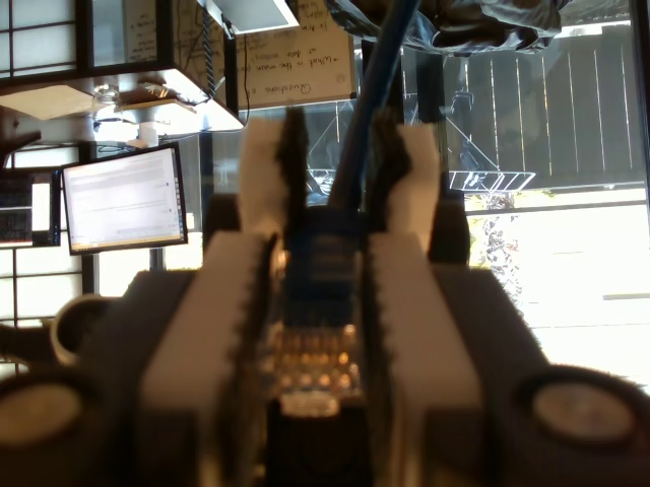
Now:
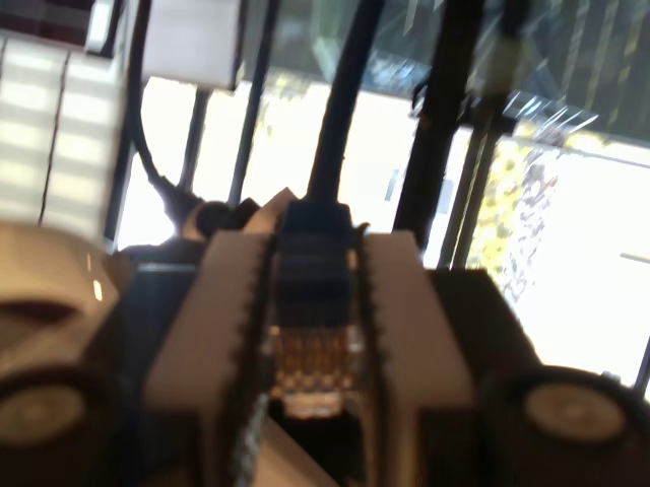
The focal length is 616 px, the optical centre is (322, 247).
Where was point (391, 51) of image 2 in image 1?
[324, 167]
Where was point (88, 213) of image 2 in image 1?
hidden
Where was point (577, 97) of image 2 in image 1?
[509, 162]
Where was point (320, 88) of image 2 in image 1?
hidden
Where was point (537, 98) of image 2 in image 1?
[474, 173]
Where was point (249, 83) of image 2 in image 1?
[199, 230]
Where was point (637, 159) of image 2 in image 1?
[586, 202]
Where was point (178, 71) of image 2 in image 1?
[126, 237]
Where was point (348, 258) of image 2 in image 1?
moved
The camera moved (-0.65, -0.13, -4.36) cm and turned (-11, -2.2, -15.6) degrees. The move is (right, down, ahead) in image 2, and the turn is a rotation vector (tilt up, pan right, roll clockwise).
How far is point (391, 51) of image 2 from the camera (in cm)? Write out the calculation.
In image 1: (324, 167)
Lens distortion: small
Corrected for the turn = (324, 167) rotated by (11, 2.2, 15.6) degrees = (387, 50)
Disparity in x = 387 - 391 = -4 px, too small to triangulate
Estimated depth ≈ 262.9 cm
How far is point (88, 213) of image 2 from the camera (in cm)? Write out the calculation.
In image 1: hidden, so can't triangulate
Estimated depth ≈ 244.0 cm
